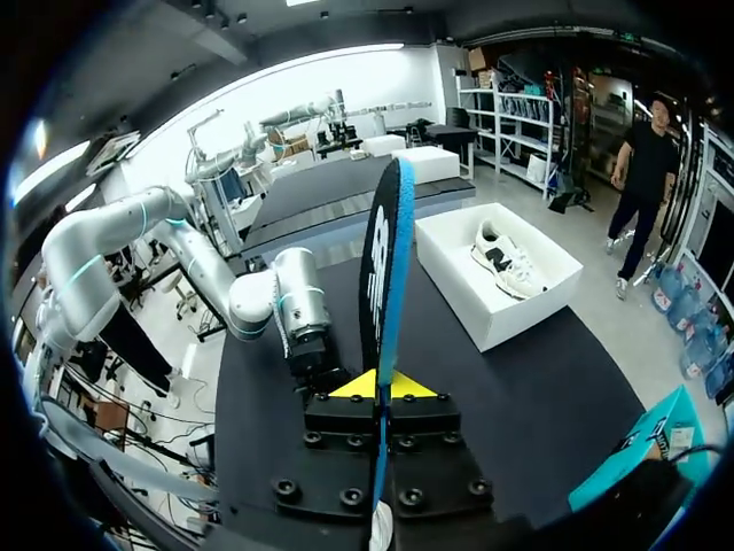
1. Which sits further from the lens, the point at 260,321 or the point at 377,126?
A. the point at 260,321
B. the point at 377,126
B
2. how far away is the point at 343,108 from the camera in this shot
A. 3.322 m
B. 1.151 m
C. 1.955 m
B
3. Tell which is farther away: the point at 497,188 or the point at 559,277.
A. the point at 559,277
B. the point at 497,188
B
4. Guess how far the point at 582,269 is from the lens.
A. 0.656 m
B. 0.430 m
B
5. distance from camera to the point at 182,325?
A. 5.554 m
B. 9.567 m
C. 3.225 m
D. 1.872 m
D
